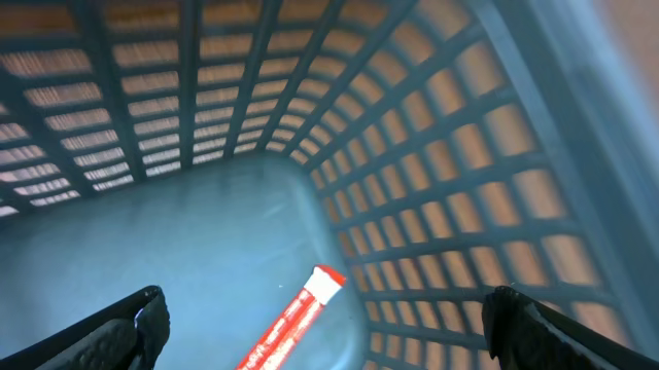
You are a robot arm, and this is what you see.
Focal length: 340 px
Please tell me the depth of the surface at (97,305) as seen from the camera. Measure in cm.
24.7
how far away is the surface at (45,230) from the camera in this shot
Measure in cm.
24.7
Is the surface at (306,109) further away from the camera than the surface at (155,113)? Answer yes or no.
yes
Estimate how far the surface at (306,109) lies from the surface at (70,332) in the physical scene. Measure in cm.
23.5
